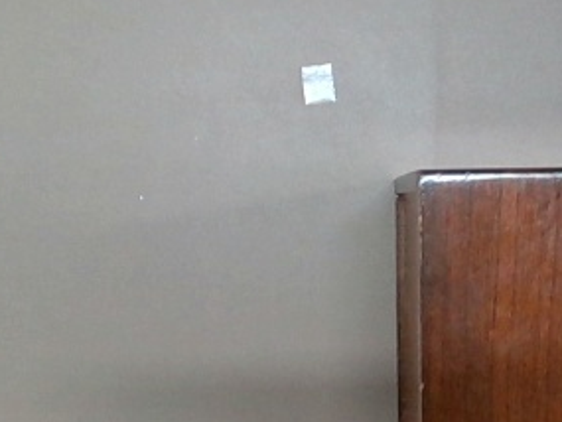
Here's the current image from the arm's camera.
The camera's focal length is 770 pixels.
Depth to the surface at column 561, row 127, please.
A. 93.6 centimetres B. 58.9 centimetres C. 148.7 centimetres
B.

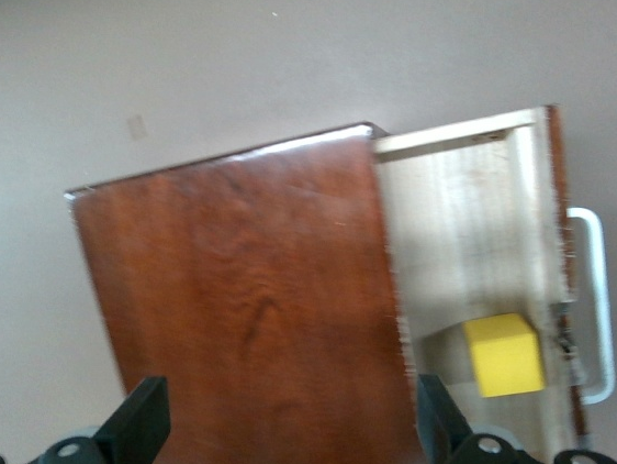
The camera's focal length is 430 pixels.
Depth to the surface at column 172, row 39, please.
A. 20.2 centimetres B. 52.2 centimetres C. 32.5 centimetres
B.

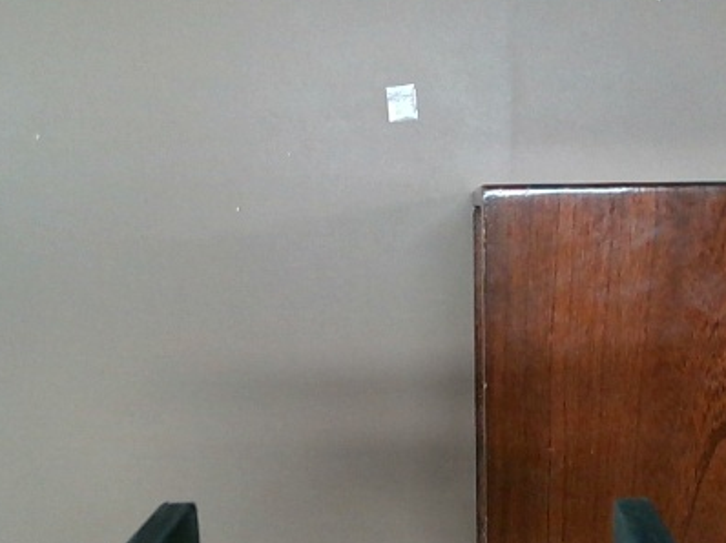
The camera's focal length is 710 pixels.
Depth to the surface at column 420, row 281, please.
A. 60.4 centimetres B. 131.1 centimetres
A.

